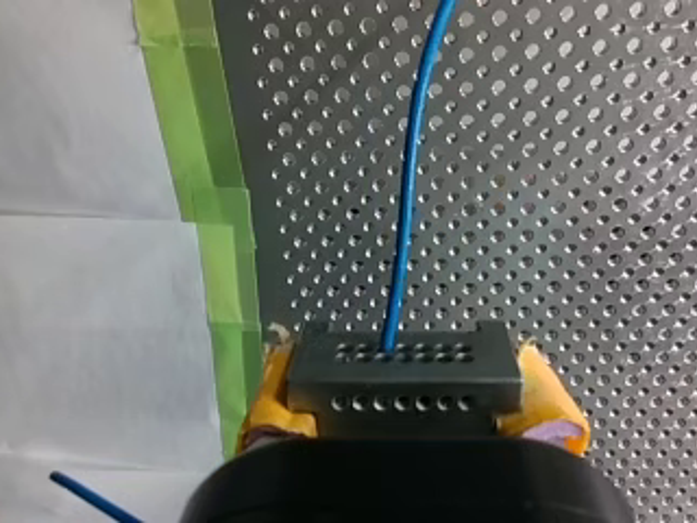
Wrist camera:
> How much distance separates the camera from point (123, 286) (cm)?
Point (123, 286) sits about 51.5 centimeters away.
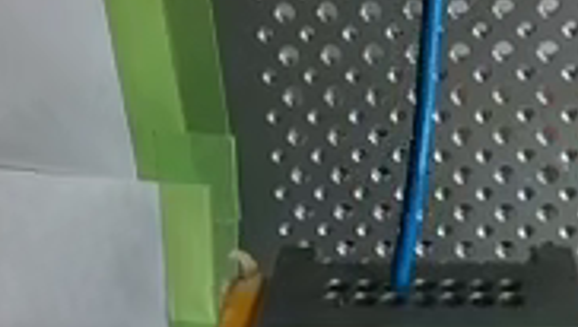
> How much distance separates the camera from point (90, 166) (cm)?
Point (90, 166) sits about 49.8 centimeters away.
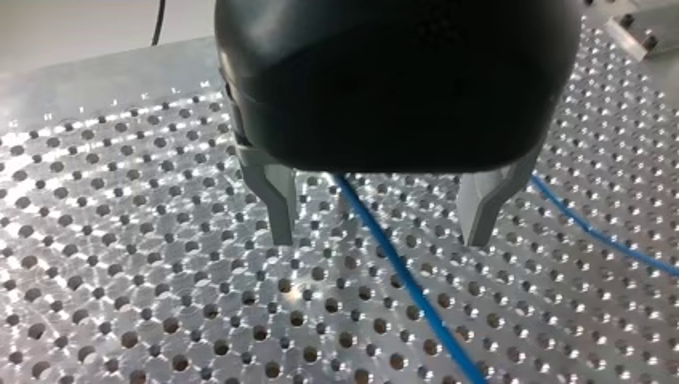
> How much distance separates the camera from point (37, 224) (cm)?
Point (37, 224) sits about 27.1 centimeters away.
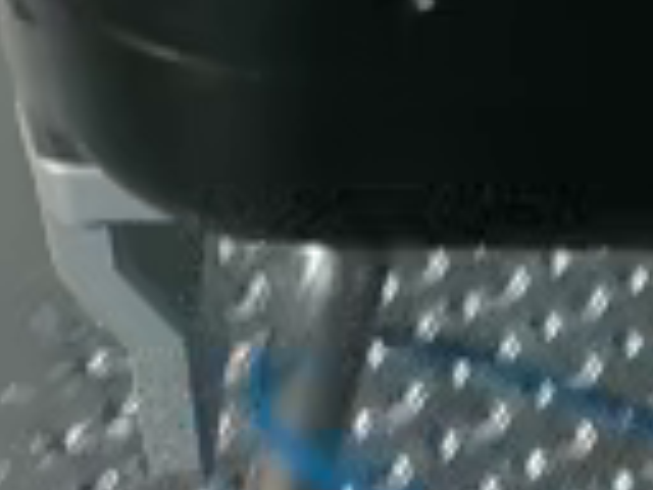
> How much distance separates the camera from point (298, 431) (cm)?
Point (298, 431) sits about 20.3 centimeters away.
